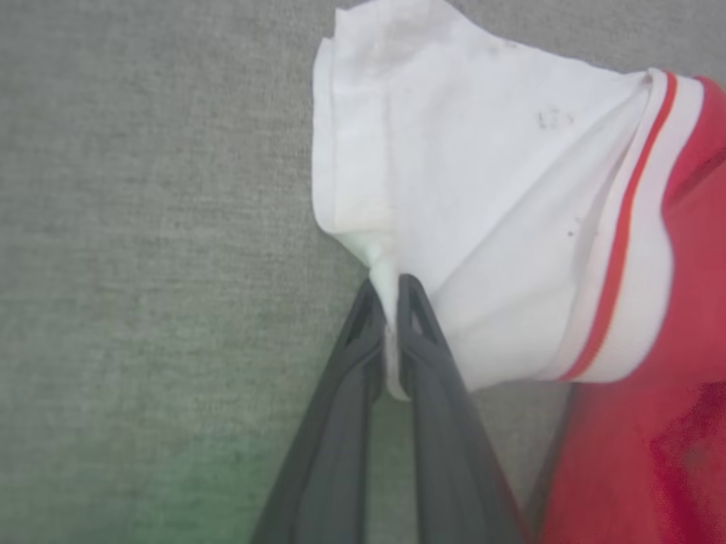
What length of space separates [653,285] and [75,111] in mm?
175

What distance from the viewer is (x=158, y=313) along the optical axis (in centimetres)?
10.0

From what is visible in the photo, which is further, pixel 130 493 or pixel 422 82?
pixel 422 82

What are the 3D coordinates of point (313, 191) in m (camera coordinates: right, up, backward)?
(-0.014, 0.023, -0.108)

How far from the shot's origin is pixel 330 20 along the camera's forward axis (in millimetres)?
122

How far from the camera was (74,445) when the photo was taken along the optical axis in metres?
0.094

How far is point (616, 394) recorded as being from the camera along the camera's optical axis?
0.101 meters

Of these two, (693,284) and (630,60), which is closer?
(693,284)

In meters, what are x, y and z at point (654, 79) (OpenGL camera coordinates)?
(0.107, 0.071, -0.119)

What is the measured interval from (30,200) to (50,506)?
0.076 m

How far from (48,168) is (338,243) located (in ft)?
0.263

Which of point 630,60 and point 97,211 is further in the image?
point 630,60

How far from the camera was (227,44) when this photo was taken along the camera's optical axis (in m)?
0.117

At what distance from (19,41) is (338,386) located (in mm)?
142

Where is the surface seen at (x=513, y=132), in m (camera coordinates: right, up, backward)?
(0.049, 0.047, -0.116)

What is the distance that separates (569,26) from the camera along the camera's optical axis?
13.3 centimetres

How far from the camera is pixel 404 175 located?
0.108m

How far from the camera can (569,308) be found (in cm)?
10.0

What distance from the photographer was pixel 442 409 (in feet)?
0.213

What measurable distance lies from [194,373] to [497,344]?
79 millimetres

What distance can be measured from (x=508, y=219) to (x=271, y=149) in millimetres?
73
